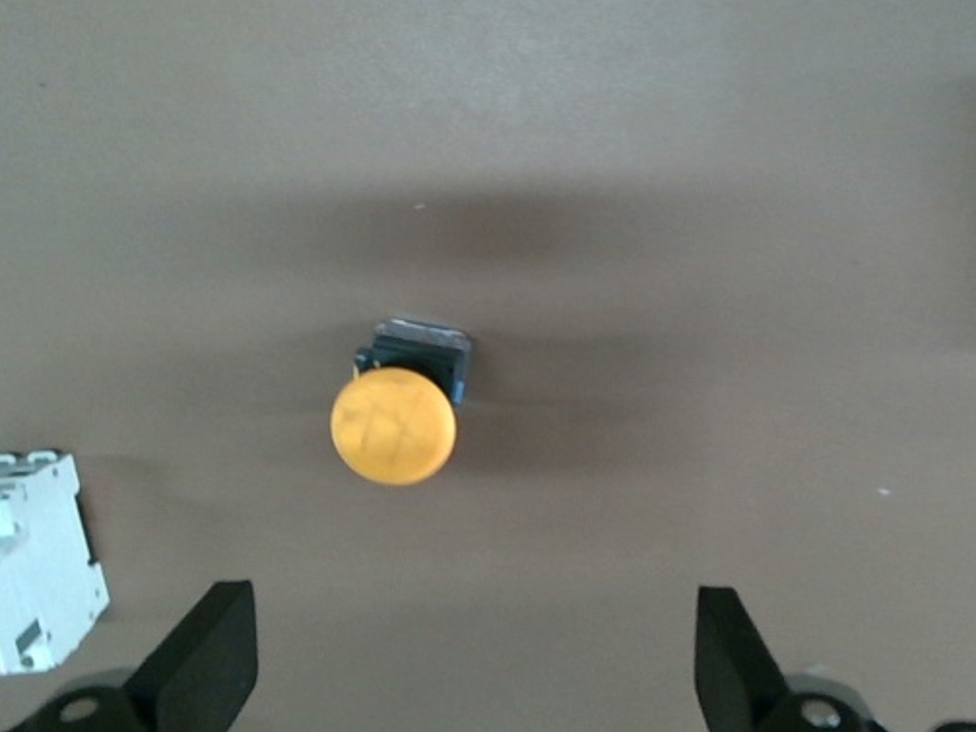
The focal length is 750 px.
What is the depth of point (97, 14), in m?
0.274
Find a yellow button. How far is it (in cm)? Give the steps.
Position in the image: (392, 422)
Edges: (330, 426), (455, 426)
Apparent size = 455 - 330 = 125 px
Actual size ~ 3.9 cm
Distance from the camera = focal length * actual size / apparent size = 750 * 3.9 / 125 = 23.4 cm
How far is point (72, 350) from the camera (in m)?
0.305
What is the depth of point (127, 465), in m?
0.318
